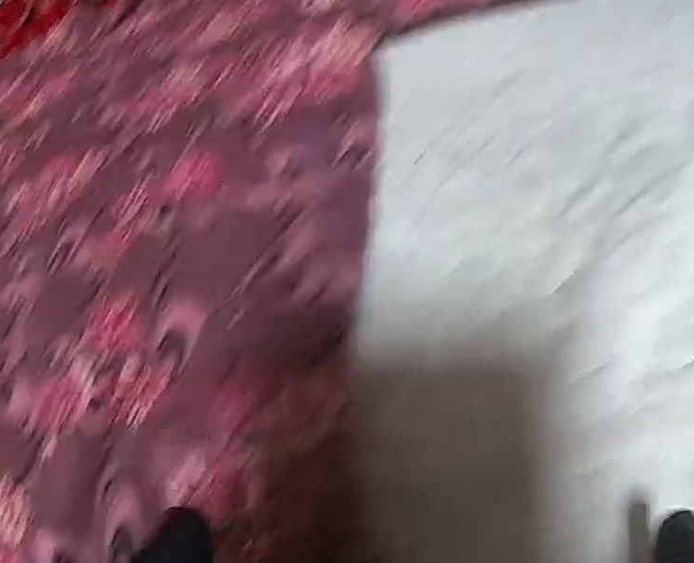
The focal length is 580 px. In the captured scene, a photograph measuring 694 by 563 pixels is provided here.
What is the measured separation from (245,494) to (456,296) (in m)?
0.083

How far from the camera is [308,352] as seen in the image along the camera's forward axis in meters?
0.159

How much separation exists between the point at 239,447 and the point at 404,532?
49 mm

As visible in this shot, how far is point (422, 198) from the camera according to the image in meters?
0.195

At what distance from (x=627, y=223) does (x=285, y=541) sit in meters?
0.138

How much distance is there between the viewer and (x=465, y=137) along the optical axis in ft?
0.675

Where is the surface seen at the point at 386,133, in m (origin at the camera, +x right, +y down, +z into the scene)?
(0.014, -0.056, 0.216)

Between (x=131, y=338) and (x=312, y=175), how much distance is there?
0.083 m

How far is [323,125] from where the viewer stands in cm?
21.6

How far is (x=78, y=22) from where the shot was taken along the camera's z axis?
1.362ft

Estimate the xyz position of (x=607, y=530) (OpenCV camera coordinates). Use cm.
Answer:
(6.3, 6.1, 12.2)

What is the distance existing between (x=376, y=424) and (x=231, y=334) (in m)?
0.051

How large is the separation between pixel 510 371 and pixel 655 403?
4.1cm

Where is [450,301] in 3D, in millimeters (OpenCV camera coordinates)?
(30, 6, 170)

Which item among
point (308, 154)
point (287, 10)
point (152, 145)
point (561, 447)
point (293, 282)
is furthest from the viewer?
point (287, 10)

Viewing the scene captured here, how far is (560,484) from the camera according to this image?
0.433 ft

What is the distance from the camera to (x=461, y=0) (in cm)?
26.4

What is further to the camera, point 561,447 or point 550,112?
point 550,112

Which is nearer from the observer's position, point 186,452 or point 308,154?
point 186,452

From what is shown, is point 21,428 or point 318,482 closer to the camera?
point 318,482

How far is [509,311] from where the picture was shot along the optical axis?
162mm

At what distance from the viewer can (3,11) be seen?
0.574 metres

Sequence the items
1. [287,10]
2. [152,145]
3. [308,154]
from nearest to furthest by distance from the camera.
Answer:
[308,154]
[152,145]
[287,10]
